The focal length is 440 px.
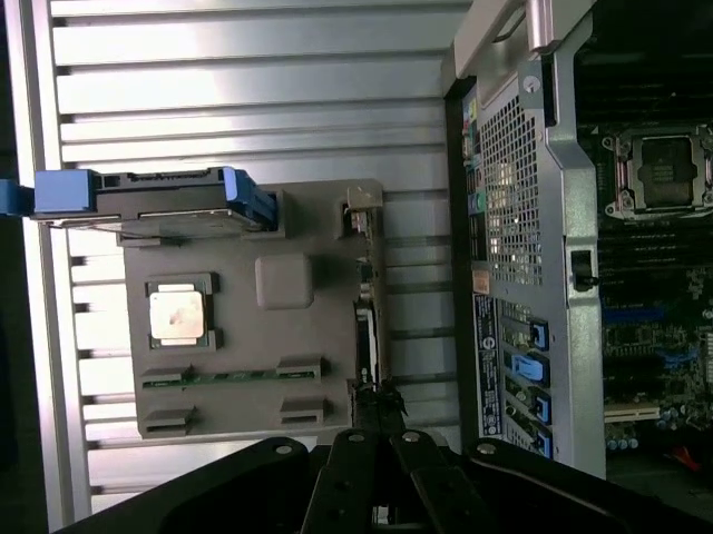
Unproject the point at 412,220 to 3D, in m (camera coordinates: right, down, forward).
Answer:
(0.049, -0.044, 0.375)

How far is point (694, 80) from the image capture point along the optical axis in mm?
356

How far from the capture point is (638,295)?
0.363 m

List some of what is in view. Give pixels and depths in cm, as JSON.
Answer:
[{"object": "gpu", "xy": [365, 324], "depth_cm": 29.6}]

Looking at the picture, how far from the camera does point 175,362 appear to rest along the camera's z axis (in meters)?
0.361

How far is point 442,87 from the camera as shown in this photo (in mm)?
365

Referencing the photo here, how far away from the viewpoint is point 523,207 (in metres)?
0.255

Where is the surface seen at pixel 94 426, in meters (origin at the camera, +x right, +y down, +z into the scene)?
(-0.225, 0.133, 0.374)

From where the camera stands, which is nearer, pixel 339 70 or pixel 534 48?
pixel 534 48

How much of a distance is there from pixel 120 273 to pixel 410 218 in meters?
0.250

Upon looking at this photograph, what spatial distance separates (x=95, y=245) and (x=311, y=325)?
19.5 centimetres

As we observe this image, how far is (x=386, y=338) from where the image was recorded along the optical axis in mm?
377

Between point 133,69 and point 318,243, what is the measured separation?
8.41 inches

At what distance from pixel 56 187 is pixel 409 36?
294 mm

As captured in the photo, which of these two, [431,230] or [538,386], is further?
[431,230]

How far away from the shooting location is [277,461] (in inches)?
3.77

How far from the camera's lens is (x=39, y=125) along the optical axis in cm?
36.4
